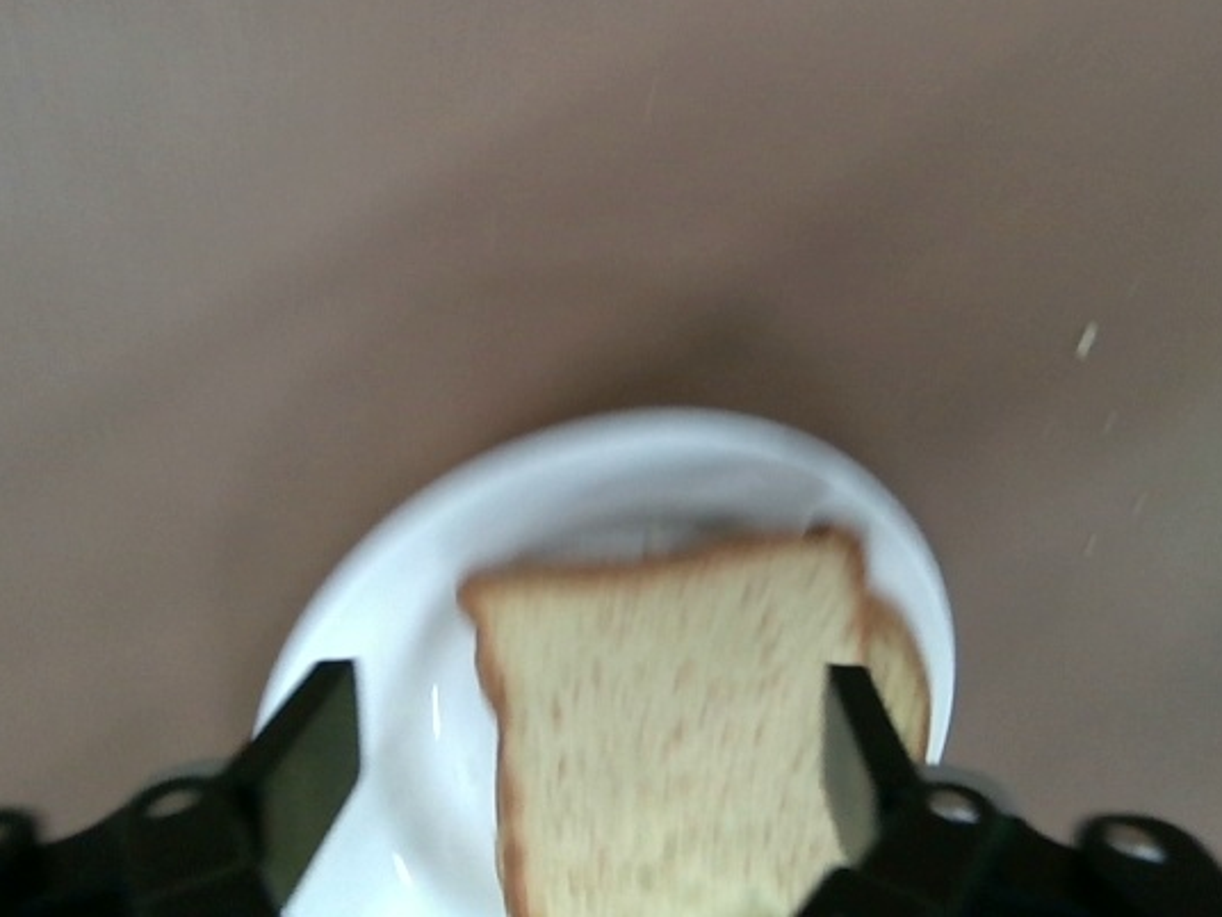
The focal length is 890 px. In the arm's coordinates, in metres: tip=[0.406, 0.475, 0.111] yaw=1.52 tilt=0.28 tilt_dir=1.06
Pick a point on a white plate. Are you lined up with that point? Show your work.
White plate: at (614, 484)
Spot straight below the gripper: (535, 509)
Error right in the image ≈ 0.023 m
Error up in the image ≈ 0.005 m
Image right, in the arm's axes = (cos(yaw), sin(yaw)) = (cos(1.52), sin(1.52)) = (0.051, 0.999)
Image up, in the arm's axes = (-sin(yaw), cos(yaw)) = (-0.999, 0.051)
Move = error right * image right + error up * image up = 0.023 * (0.051, 0.999) + 0.005 * (-0.999, 0.051) = (-0.004, 0.023) m
Goal = tip + move = (0.406, 0.475) + (-0.004, 0.023) = (0.402, 0.498) m
Length of the move = sqrt((-0.004)^2 + 0.023^2) = 0.023 m
Lined up (within 0.02 m)? 0.023 >= 0.02, so no
